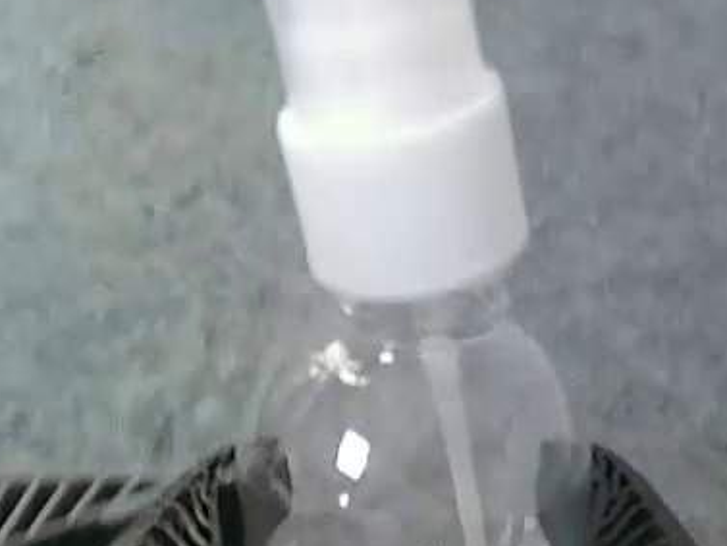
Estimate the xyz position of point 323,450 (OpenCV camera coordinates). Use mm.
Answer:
(-5, 22, 108)

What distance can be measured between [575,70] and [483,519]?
1.330 ft

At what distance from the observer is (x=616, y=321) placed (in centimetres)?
37.4

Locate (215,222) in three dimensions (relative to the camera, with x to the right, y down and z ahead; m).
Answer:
(-0.068, -0.023, 0.411)

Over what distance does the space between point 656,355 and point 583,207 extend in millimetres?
88

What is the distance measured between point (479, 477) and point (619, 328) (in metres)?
0.28

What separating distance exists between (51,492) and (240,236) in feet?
0.85

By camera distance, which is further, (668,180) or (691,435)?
(668,180)

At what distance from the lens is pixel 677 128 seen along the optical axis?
439 mm

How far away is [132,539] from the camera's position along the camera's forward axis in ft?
0.35

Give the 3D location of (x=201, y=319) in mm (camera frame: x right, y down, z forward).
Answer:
(-68, 20, 377)

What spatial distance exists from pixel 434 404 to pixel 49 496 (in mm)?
81

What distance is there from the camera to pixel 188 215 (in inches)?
16.32

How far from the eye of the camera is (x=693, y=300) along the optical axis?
37.6 cm

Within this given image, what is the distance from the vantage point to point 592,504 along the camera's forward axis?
0.11 m

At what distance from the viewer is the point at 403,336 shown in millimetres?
100

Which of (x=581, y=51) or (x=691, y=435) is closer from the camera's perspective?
(x=691, y=435)

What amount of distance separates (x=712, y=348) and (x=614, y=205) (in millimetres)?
88

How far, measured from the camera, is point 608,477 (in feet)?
0.38

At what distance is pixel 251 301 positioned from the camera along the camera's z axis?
0.38 meters
